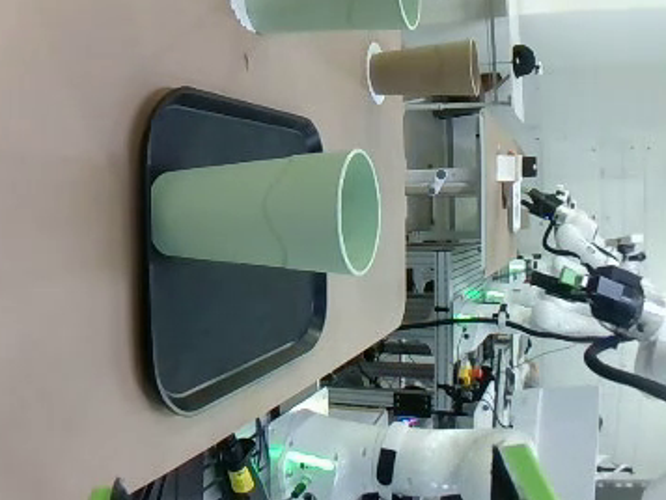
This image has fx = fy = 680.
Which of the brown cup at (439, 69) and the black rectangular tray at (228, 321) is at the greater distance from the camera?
The brown cup
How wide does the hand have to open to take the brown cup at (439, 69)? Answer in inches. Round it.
3 in
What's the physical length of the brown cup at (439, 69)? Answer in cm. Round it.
17 cm
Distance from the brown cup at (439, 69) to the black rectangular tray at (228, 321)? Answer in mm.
535 mm
